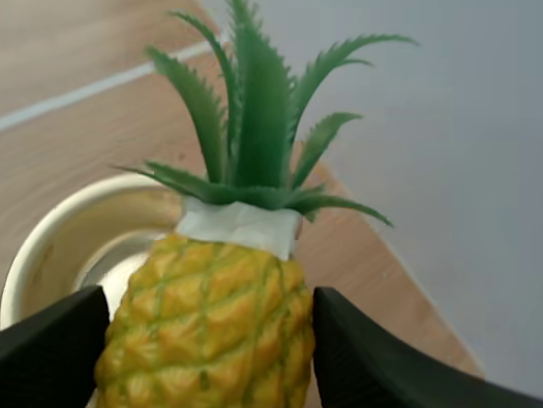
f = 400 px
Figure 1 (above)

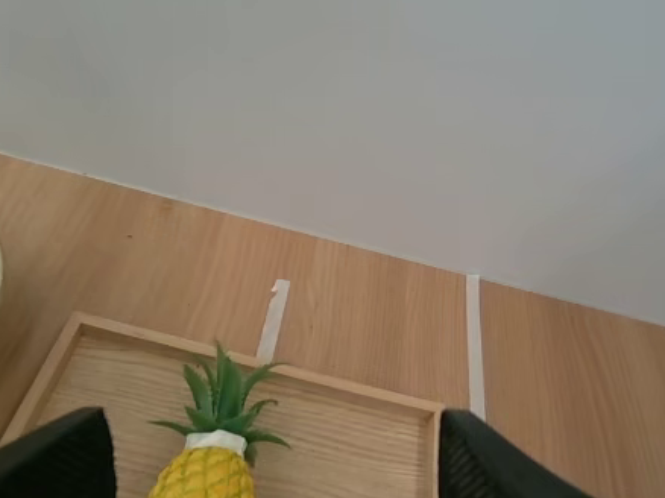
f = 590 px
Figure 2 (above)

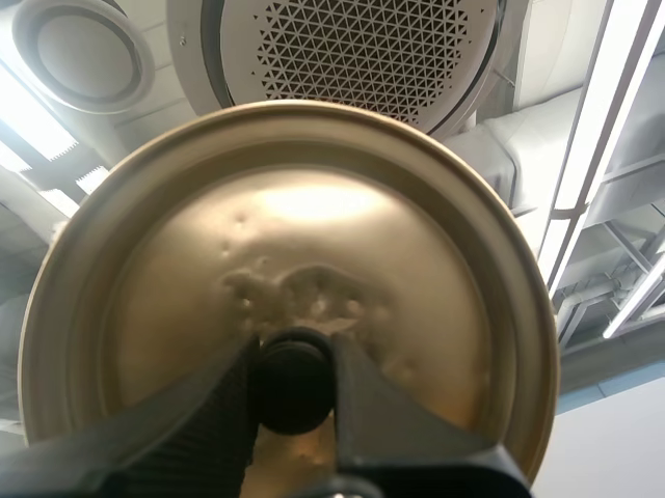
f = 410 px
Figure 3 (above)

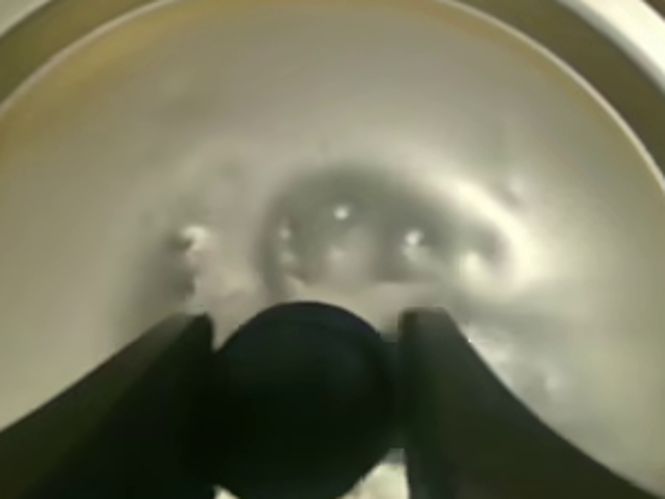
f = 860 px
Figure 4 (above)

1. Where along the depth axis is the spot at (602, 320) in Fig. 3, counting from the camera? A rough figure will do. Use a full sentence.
The z-distance from the camera to the spot at (602, 320) in Fig. 3 is 3.95 metres.
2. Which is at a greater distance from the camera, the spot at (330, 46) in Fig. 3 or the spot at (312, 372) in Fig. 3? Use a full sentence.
Comparing how far the spot at (330, 46) in Fig. 3 and the spot at (312, 372) in Fig. 3 are from the camera, the farther is the spot at (330, 46) in Fig. 3.
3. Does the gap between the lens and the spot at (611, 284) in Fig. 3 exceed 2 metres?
Yes.
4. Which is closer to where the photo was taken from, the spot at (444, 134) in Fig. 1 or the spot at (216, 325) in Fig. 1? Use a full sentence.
Out of the spot at (444, 134) in Fig. 1 and the spot at (216, 325) in Fig. 1, closest to the camera is the spot at (216, 325) in Fig. 1.
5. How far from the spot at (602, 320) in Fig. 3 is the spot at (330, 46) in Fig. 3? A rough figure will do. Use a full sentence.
The spot at (602, 320) in Fig. 3 lies at a distance from the spot at (330, 46) in Fig. 3 of about 4.16 metres.
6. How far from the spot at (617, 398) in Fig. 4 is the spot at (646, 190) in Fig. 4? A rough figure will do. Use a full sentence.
Taking depth into account, the spot at (646, 190) in Fig. 4 and the spot at (617, 398) in Fig. 4 are 0.03 metres apart.
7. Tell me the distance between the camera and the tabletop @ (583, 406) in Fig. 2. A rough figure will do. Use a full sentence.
The distance from the camera to the tabletop @ (583, 406) in Fig. 2 comes out to 0.46 metres.
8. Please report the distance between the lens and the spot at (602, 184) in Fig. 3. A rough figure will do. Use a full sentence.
The estimated depth of the spot at (602, 184) in Fig. 3 from the camera is 1.86 metres.
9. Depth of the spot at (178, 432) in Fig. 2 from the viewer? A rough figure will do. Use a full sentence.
The spot at (178, 432) in Fig. 2 has a depth from the camera of 0.37 metres.
